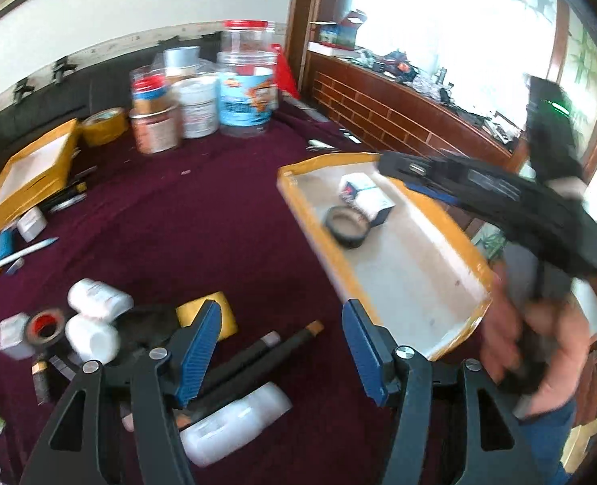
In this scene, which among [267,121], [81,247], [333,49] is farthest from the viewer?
[333,49]

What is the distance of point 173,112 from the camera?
0.332 metres

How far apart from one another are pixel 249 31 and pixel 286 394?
491mm

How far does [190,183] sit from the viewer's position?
0.325 metres

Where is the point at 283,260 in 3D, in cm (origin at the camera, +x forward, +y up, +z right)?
(26.8, -2.0, -1.6)

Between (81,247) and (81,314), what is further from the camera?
(81,247)

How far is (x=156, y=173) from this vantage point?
32.9cm

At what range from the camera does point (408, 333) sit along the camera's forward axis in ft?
0.753

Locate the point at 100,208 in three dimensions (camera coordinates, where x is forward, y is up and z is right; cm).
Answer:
(26.6, 4.8, -27.9)

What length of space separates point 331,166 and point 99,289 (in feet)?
1.104

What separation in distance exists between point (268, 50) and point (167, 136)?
0.232 meters

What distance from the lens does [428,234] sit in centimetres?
33.2

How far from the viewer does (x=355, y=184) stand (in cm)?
32.3

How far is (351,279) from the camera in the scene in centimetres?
21.8

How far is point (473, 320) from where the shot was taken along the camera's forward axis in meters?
0.221

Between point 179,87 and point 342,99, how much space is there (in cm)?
93.5

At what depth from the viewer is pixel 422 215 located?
13.30 inches

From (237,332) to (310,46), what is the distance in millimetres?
1477

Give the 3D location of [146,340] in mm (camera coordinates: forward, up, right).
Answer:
(155, -77, -116)

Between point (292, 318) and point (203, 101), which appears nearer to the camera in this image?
point (292, 318)

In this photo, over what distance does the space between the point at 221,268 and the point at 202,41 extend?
1.561m

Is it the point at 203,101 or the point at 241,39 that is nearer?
the point at 241,39

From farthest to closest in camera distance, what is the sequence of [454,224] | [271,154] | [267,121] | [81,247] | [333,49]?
[333,49] → [267,121] → [271,154] → [454,224] → [81,247]
